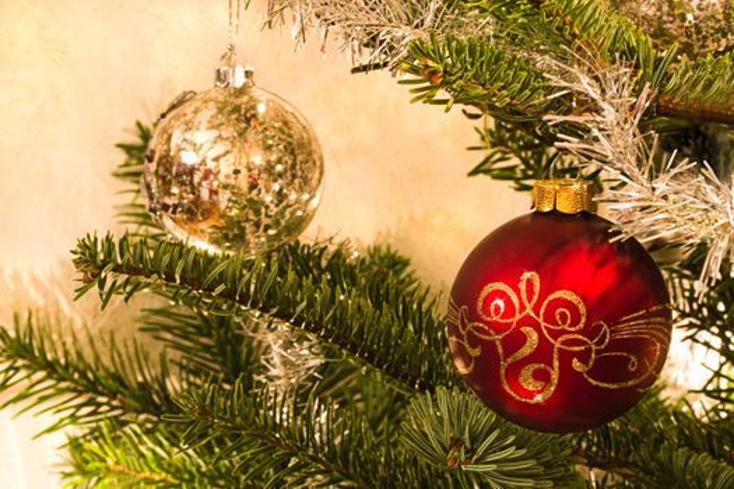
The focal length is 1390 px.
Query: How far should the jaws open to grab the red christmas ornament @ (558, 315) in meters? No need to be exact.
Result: I'd say 0.07 meters.
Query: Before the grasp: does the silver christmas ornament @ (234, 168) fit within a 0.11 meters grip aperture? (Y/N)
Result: Y
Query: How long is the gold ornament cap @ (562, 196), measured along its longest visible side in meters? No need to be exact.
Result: Looks like 0.02 meters.
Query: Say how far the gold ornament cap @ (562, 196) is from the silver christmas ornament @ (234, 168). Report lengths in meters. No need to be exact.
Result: That's roughly 0.17 meters.
